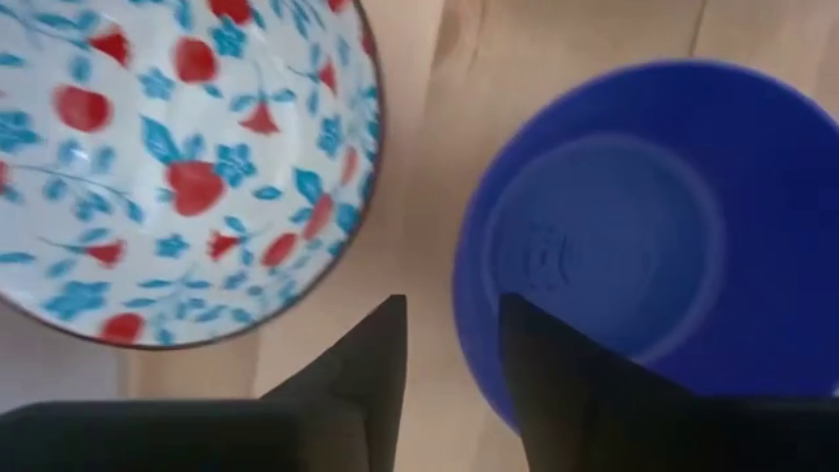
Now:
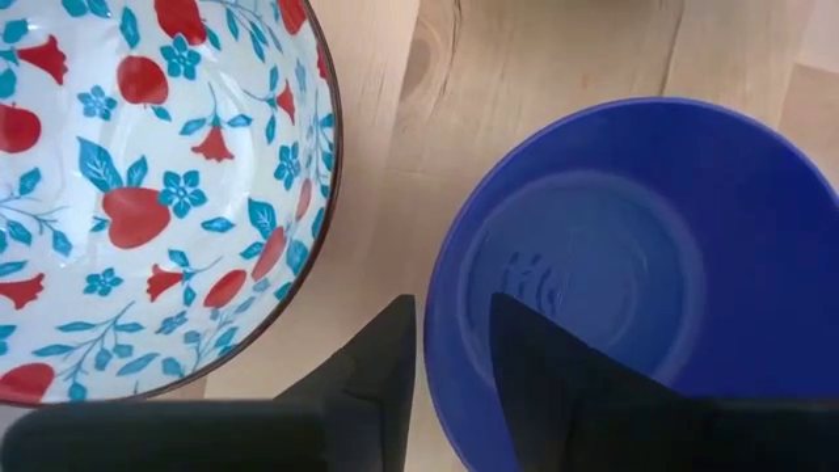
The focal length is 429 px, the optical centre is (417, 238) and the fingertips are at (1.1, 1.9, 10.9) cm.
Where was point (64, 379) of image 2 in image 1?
[152, 326]
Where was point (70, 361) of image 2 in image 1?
[154, 311]
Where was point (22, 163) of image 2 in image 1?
[99, 141]
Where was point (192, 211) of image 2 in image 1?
[244, 181]
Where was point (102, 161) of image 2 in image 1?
[164, 138]
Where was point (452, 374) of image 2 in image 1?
[480, 330]
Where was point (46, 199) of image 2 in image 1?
[120, 174]
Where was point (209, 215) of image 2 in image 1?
[259, 185]
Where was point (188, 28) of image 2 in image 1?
[234, 9]
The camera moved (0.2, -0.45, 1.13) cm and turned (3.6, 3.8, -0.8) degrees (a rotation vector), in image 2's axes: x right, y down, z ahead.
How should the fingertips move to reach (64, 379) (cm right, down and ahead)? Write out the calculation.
In image 1: (152, 326)
Lens distortion: small
Without the rotation = (152, 326) rotated by (-3.6, -3.8, 0.8) degrees = (105, 355)
Parallax in x = 105 - 64 = 41 px
Pixels from centre = 105 - 417 = -312 px
Depth = (focal length * move right - pixels from centre * move ahead) / parallax = (429 * 0.2 - (-312) * 1.13) / 41 = (85.8 - (-352.56)) / 41 = 438.36 / 41 = 10.7 cm
Right of the camera = (x - centre x) * depth / focal length = (64 - 417) * 10.7 / 429 = -8.8 cm
Down from the camera = (y - centre y) * depth / focal length = (379 - 238) * 10.7 / 429 = 3.5 cm
From the fingertips = (right, down, depth) - fingertips = (-8.8, 3.5, 10.7) - (1.1, 1.9, 10.9) = (-9.9, 1.6, -0.2) cm
Between the fingers? no
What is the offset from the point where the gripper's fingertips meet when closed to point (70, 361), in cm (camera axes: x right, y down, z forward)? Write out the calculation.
In image 1: (154, 311)
Lens distortion: small
Without the rotation = (154, 311) rotated by (-3.6, -3.8, 0.8) degrees = (108, 339)
Parallax in x = 108 - 70 = 38 px
Pixels from centre = 108 - 417 = -309 px
Depth = (focal length * move right - pixels from centre * move ahead) / parallax = (429 * 0.2 - (-309) * 1.13) / 38 = (85.8 - (-349.17)) / 38 = 434.97 / 38 = 11.4 cm
Right of the camera = (x - centre x) * depth / focal length = (70 - 417) * 11.4 / 429 = -9.2 cm
Down from the camera = (y - centre y) * depth / focal length = (361 - 238) * 11.4 / 429 = 3.3 cm
From the fingertips = (right, down, depth) - fingertips = (-9.2, 3.3, 11.4) - (1.1, 1.9, 10.9) = (-10.3, 1.4, 0.5) cm
Between the fingers? no
